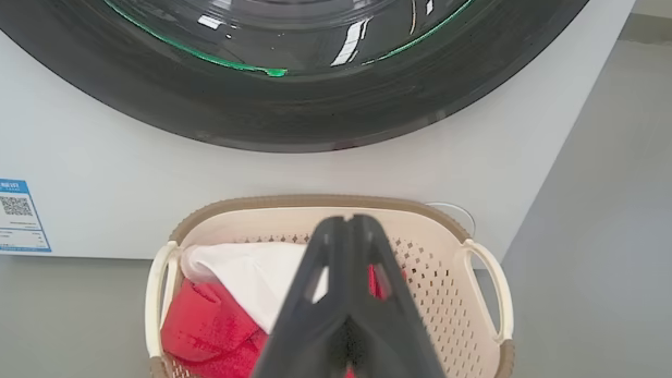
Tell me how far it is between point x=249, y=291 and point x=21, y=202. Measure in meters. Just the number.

0.263

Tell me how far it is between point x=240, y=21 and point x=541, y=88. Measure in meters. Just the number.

0.266

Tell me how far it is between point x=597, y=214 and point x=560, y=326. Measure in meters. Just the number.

0.261

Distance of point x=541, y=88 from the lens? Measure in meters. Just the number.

0.456

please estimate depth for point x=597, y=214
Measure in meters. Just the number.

0.840

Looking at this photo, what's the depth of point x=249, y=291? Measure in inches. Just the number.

17.9

